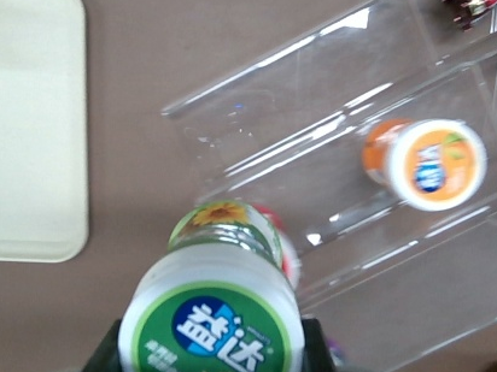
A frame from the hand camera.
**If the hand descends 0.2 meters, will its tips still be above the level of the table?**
Yes.

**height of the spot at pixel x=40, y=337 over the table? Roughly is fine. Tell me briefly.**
The spot at pixel x=40, y=337 is 0.00 meters above the table.

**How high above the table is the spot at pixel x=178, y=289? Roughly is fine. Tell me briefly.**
The spot at pixel x=178, y=289 is 0.32 meters above the table.

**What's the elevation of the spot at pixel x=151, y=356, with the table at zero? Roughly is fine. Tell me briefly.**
Measured up from the table, the spot at pixel x=151, y=356 is at 0.32 meters.

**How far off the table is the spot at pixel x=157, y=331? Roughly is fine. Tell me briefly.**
The spot at pixel x=157, y=331 is 0.32 meters above the table.

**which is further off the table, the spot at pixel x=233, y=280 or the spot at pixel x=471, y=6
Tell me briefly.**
The one that's higher is the spot at pixel x=233, y=280.

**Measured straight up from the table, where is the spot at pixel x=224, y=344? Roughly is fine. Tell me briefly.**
Relative to the table, the height of the spot at pixel x=224, y=344 is 0.32 meters.

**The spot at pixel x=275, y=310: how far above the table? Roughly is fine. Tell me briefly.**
Measured up from the table, the spot at pixel x=275, y=310 is at 0.32 meters.

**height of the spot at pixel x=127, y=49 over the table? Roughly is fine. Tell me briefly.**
The spot at pixel x=127, y=49 is 0.00 meters above the table.

